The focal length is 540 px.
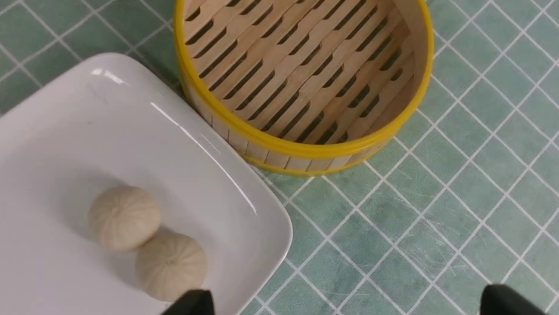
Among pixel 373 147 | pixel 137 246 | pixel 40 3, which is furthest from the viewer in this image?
pixel 40 3

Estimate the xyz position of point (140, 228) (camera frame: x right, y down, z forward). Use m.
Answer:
(-0.105, 0.054, 0.420)

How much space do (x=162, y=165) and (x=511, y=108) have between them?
0.35 metres

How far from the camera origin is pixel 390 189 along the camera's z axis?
499 millimetres

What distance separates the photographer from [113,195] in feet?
1.39

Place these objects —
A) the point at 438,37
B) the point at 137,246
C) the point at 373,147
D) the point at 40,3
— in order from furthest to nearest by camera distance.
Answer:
the point at 438,37
the point at 40,3
the point at 373,147
the point at 137,246

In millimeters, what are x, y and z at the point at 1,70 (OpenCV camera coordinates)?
(-235, -73, 488)

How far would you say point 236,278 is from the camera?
44.7 centimetres

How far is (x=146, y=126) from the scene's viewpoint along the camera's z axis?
48.1cm

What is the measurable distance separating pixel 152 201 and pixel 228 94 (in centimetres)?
11.7

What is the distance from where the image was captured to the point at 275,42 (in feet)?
1.65

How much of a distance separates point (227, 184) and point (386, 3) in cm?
23.4

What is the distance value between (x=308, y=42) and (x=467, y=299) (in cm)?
27.7

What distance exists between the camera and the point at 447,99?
539 millimetres

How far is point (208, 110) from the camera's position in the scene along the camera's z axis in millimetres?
453

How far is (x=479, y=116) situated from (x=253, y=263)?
10.81 inches

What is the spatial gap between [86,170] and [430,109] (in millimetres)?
323

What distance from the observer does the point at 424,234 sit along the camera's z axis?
0.49 metres

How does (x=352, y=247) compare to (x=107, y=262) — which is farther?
(x=352, y=247)

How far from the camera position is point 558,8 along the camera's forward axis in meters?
0.60

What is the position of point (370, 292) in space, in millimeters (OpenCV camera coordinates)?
(80, 118, 465)

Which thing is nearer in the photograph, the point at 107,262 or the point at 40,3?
the point at 107,262
